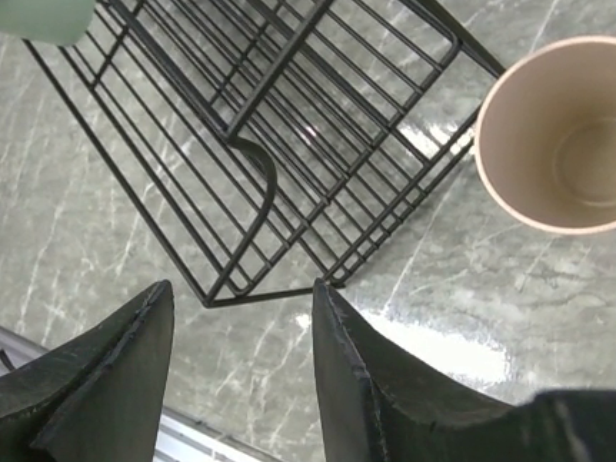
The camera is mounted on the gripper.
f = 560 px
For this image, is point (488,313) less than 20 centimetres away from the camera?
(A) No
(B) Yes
A
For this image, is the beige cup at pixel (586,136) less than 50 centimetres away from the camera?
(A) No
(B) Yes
B
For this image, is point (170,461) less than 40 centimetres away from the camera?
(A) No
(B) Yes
A
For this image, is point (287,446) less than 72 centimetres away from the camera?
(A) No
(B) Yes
B
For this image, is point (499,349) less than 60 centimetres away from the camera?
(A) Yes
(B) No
A
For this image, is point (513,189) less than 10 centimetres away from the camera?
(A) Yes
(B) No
B
